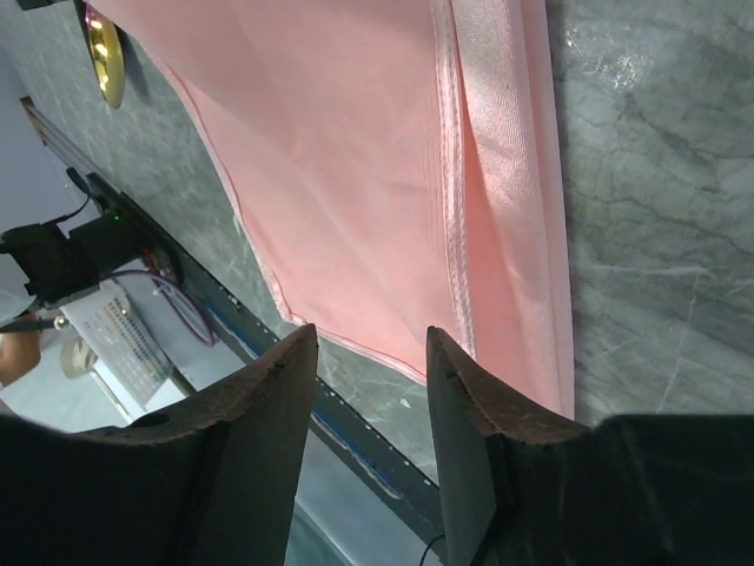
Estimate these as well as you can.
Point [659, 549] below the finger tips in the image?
yes
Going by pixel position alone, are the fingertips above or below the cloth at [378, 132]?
below
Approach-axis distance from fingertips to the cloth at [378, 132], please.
8.1 cm
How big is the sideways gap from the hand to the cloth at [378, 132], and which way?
right by 0.2 cm
